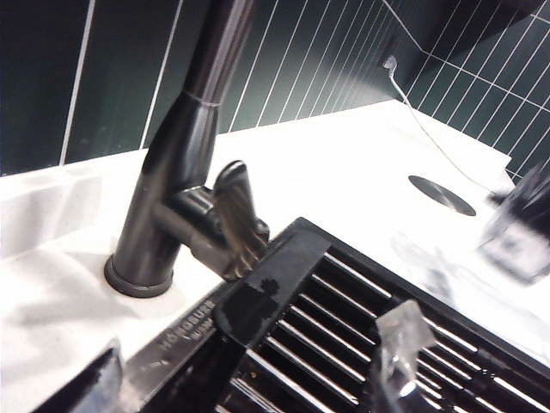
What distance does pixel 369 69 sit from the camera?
3.261 ft

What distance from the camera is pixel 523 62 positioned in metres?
1.698

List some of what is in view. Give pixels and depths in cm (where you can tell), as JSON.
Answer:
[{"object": "black sink", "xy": [284, 257], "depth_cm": 38.2}, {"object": "grey faucet", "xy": [185, 155], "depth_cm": 23.1}, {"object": "clear glass mug", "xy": [521, 224]}, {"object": "ribbed rack", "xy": [386, 302], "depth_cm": 42.9}]

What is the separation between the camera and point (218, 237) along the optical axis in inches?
8.78

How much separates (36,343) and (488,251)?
398 mm

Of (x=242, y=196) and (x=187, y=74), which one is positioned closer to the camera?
(x=242, y=196)

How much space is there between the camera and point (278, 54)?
48.0cm

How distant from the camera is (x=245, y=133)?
1.666ft

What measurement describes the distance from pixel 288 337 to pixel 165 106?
0.255m

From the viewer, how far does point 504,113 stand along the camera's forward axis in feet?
5.809

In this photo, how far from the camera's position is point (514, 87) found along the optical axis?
1733mm

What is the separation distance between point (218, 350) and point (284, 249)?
14.2cm

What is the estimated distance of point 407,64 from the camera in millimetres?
1583

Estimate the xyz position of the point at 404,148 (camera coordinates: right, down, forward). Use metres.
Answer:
(0.383, -0.186, 1.229)

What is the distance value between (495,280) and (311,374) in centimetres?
36.6

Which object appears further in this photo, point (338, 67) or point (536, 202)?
point (338, 67)

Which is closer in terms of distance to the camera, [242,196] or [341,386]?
[242,196]

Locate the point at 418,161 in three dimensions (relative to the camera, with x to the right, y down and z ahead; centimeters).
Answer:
(39.7, -13.4, 113.8)
